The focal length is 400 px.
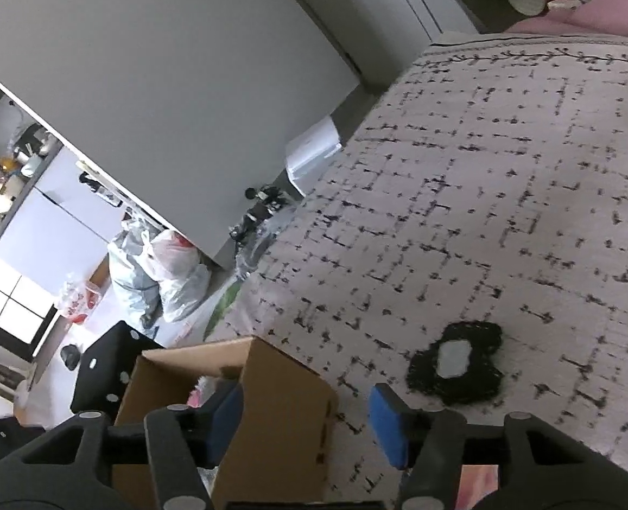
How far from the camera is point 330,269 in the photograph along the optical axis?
0.355 m

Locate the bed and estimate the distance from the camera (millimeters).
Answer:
(565, 196), 244 millimeters

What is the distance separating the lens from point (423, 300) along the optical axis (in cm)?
27.8

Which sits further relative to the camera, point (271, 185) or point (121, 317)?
point (121, 317)

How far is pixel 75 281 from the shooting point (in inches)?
78.79

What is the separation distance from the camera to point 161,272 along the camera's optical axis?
1252 millimetres

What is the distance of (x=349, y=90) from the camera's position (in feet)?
4.710

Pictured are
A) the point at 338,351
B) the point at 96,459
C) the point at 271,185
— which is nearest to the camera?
the point at 96,459

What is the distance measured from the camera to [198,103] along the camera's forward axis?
1156 mm

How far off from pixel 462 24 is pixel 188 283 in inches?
45.11

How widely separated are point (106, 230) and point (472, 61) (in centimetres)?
221.5

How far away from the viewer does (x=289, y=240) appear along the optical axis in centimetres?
41.0

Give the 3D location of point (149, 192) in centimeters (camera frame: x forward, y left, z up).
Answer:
(115.0, 49.4, 19.5)

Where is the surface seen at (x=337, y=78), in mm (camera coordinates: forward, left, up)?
(1396, -87, 651)

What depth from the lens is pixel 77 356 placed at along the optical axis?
5.872 feet

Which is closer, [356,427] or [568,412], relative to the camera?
[568,412]

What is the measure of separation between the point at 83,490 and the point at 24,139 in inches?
101.11

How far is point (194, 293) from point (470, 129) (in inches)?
44.37
